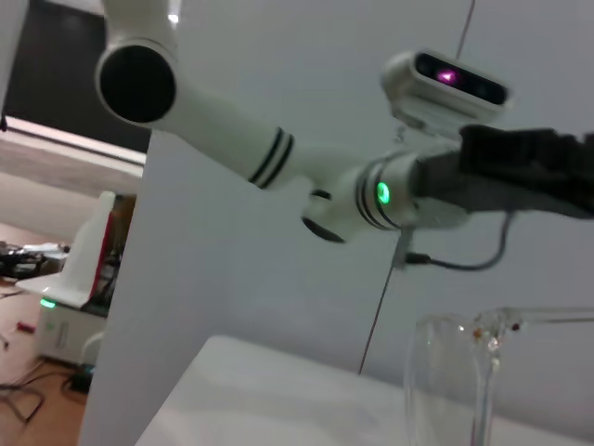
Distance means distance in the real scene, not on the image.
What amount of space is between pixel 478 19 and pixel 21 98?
12.454 ft

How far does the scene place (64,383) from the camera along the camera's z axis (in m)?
1.94

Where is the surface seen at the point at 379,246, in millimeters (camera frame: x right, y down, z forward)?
(108, 31, 800)

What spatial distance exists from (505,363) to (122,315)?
561mm

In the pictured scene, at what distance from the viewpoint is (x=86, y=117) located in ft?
12.57

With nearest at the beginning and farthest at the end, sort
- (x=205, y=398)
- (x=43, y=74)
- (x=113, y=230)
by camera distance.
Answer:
(x=205, y=398), (x=113, y=230), (x=43, y=74)

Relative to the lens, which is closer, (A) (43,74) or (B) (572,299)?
(B) (572,299)

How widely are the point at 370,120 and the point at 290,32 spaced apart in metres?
0.16

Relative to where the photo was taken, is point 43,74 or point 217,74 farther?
point 43,74

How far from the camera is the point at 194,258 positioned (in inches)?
32.38

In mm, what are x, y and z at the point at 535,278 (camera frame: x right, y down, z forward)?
(322, 74, 787)

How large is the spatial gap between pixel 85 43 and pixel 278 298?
3488 mm

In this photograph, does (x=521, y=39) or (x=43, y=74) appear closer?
(x=521, y=39)

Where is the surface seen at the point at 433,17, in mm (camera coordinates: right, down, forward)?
(173, -275, 750)

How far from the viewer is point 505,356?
0.80 meters

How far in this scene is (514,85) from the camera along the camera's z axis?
29.78 inches

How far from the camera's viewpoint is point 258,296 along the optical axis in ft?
2.70

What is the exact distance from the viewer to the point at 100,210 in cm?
198.0

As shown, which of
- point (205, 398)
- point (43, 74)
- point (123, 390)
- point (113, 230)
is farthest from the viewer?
point (43, 74)

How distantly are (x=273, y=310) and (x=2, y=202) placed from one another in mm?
3411

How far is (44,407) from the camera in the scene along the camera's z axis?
5.807 ft

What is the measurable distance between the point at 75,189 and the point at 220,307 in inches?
133.05

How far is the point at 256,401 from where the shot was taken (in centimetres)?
63.1
